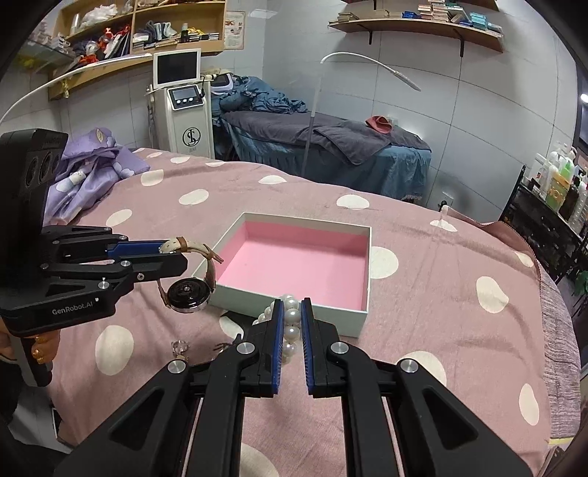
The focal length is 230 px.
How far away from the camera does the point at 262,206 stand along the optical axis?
439 millimetres

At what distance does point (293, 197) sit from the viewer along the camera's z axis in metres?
0.464

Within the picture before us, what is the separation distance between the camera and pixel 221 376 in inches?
2.50

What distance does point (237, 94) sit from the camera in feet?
5.040

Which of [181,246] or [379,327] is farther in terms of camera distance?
[379,327]

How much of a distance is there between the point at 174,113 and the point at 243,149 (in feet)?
1.881

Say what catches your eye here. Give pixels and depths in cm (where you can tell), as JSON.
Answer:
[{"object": "white machine", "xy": [184, 110], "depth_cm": 113.1}, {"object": "massage bed", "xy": [323, 147], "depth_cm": 85.1}, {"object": "purple cloth", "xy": [92, 165]}, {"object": "pearl bracelet", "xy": [293, 316]}, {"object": "clear ring", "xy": [180, 347]}]

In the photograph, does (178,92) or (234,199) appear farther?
(178,92)

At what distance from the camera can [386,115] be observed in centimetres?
123.5

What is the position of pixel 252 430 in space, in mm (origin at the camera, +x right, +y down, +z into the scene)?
(-36, 161, 146)

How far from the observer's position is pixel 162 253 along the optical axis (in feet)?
0.460

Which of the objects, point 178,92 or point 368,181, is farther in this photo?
point 178,92

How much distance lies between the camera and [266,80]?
217.8cm

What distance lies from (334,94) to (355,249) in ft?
5.702

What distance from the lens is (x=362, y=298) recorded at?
0.257 m

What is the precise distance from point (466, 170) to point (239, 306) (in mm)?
1331

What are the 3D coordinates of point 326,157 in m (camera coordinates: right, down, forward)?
(0.137, -0.373, 0.878)

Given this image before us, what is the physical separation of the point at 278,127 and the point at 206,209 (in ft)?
3.036
